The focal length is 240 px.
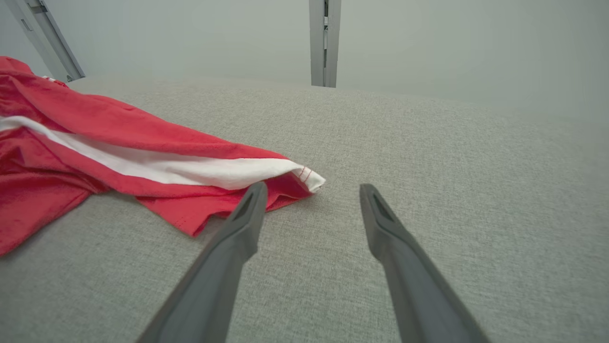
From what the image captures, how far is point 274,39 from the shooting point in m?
0.65

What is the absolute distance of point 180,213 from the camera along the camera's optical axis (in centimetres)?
17.7

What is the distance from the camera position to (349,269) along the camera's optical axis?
0.15 metres

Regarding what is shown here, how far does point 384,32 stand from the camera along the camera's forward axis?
563 millimetres

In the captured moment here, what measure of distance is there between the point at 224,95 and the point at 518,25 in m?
0.63

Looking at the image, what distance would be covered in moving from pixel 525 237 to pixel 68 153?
0.36 m

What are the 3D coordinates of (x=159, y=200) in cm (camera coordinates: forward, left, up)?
(18.9, 11.8, -2.5)

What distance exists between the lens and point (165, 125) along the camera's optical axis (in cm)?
20.7

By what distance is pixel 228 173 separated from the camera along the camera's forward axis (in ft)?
0.57

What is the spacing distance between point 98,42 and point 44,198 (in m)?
0.97

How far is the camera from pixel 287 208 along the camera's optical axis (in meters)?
0.19

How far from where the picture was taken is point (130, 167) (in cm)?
19.3

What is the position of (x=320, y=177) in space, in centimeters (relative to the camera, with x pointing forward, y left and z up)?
(16.3, -1.1, -0.5)

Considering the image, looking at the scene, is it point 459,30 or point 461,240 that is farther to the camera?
point 459,30

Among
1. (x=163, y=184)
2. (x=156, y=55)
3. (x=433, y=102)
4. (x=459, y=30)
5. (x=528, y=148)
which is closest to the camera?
(x=163, y=184)

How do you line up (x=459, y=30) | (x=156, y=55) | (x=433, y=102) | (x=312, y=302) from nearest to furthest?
(x=312, y=302) → (x=433, y=102) → (x=459, y=30) → (x=156, y=55)

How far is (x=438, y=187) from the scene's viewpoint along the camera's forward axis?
199 millimetres

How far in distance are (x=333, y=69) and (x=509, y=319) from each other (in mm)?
645

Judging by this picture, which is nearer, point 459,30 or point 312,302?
point 312,302

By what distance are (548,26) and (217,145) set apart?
0.71 m

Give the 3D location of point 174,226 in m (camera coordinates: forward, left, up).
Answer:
(0.179, 0.100, -0.043)

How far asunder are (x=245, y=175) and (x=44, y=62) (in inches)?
46.36

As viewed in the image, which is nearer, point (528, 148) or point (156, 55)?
point (528, 148)
